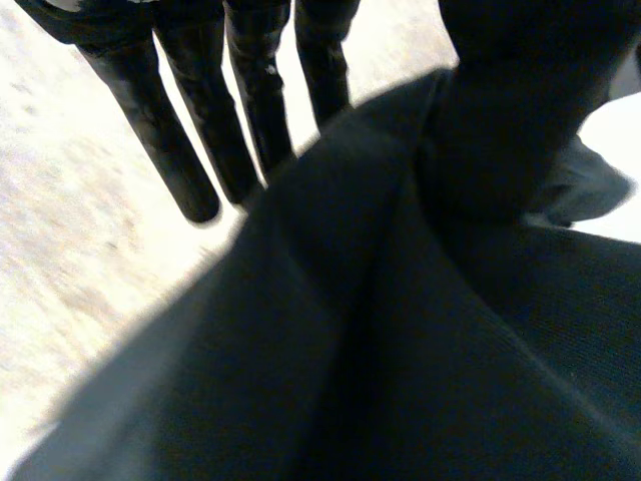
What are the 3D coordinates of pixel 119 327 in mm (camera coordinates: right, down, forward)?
(-284, 117, 551)

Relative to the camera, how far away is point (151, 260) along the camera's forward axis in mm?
586

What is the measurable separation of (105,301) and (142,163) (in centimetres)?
20.8

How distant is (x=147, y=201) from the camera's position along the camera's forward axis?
0.59 m

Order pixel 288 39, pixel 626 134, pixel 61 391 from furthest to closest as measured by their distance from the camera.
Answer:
1. pixel 288 39
2. pixel 61 391
3. pixel 626 134

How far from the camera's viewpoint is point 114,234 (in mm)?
558

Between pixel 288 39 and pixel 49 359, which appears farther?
pixel 288 39

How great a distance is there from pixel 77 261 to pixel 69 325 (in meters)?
0.09

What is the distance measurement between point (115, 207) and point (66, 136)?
0.367 ft

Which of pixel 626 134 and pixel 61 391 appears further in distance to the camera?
pixel 61 391

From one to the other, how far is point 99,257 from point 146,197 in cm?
10.9

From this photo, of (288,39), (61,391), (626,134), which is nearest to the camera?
(626,134)

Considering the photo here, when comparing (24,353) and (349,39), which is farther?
(349,39)

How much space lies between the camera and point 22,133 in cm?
50.0

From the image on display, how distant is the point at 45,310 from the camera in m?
0.50

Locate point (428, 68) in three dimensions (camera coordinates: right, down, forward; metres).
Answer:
(0.297, -0.489, 1.090)

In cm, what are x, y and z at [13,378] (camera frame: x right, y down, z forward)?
(-37.4, 16.3, 47.3)

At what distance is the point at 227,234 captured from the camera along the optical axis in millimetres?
668

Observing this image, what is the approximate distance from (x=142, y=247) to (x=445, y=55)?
1.01 m

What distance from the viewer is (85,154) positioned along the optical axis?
0.54 meters

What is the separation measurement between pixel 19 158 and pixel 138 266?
0.652 ft

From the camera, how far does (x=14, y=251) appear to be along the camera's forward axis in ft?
1.59

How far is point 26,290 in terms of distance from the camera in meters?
0.49
